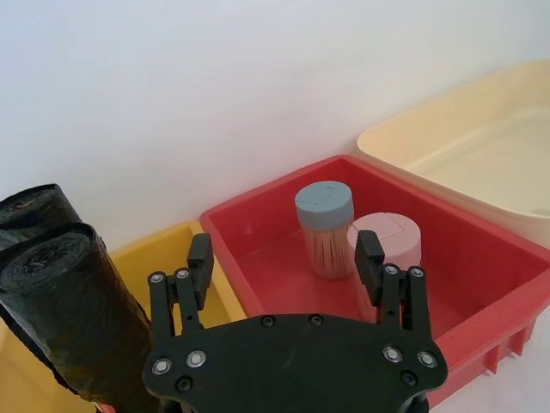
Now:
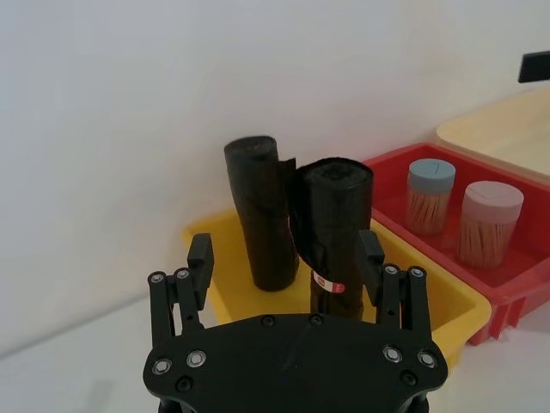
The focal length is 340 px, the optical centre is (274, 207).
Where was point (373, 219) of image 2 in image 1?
[227, 278]
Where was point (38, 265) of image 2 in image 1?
out of view
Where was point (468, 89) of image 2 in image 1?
[399, 83]
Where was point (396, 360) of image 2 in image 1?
on the gripper
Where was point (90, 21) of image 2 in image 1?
out of view
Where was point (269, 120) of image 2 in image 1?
[93, 157]
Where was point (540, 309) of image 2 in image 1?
[456, 398]
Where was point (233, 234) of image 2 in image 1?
hidden
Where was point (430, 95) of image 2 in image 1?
[343, 97]
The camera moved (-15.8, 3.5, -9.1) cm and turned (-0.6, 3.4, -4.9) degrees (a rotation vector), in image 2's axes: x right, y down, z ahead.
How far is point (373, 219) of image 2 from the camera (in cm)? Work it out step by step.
Same point in image 1: (227, 278)
Lens distortion: small
Corrected for the turn = (227, 278) rotated by (0.6, -3.4, 4.9) degrees = (201, 270)
Shift in x = 201 - 373 = -172 px
Pixels from centre = 201 - 274 = -73 px
Depth = (focal length * move right - pixels from centre * move ahead) / shift = (340 * (-15.8) - (-73) * (-9.1)) / (-172) = (-5372 - 664.3) / (-172) = -6036.3 / (-172) = 35.1 cm
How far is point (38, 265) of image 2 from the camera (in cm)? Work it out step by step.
Same point in image 1: out of view, so can't triangulate
Depth by eye: about 31.1 cm
